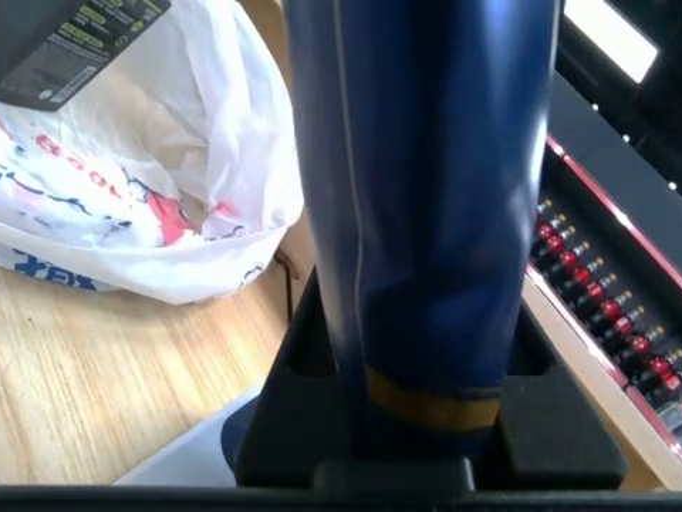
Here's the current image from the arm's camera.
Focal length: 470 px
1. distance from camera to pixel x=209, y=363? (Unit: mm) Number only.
258
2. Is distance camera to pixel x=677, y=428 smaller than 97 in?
yes
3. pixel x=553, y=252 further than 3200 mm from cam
no
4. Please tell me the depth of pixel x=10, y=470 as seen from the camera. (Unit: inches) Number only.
5.6
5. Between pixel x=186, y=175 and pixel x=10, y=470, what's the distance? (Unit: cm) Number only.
26.0
